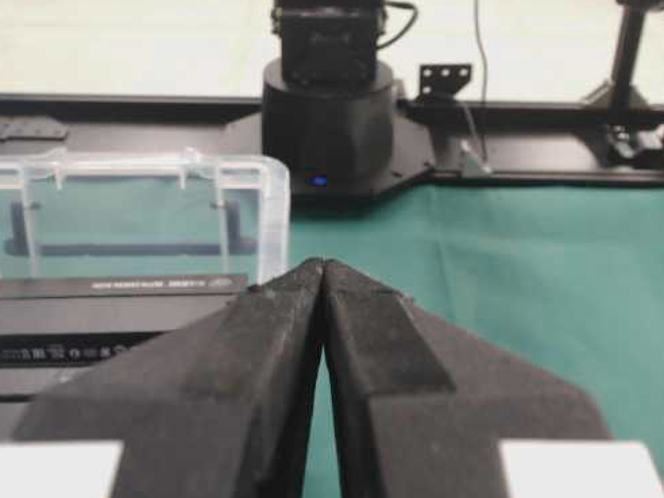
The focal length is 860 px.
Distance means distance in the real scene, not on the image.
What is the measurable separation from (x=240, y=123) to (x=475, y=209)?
0.847 feet

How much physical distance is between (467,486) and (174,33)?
288.6 cm

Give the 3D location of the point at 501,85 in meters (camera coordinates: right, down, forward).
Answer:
(0.517, -0.499, 2.632)

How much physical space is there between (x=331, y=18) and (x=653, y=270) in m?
0.342

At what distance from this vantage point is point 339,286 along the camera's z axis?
0.465ft

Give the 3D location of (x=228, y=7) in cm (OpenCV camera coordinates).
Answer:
(-36.8, -86.3, 305.6)

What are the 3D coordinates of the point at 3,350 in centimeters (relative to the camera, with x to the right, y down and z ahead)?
(-16.4, 5.0, 42.4)

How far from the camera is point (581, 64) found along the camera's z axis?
9.260 ft

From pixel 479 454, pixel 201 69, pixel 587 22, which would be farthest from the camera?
pixel 587 22

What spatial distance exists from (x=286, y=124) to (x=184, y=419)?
27.27 inches

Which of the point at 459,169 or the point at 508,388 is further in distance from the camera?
the point at 459,169

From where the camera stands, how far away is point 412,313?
124mm

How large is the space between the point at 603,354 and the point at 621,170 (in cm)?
28.2

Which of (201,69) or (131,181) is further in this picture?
(201,69)

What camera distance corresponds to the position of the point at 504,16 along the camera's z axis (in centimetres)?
321.4

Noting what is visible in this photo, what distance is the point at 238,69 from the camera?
2563mm

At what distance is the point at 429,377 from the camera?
99mm

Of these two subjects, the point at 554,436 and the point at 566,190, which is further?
the point at 566,190

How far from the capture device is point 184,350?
4.28 inches

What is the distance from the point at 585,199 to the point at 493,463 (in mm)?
743

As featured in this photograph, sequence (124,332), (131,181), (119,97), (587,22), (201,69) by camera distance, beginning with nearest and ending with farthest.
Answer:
(124,332) < (131,181) < (119,97) < (201,69) < (587,22)

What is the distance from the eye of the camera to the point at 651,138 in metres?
0.896

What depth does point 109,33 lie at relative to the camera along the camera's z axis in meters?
2.797
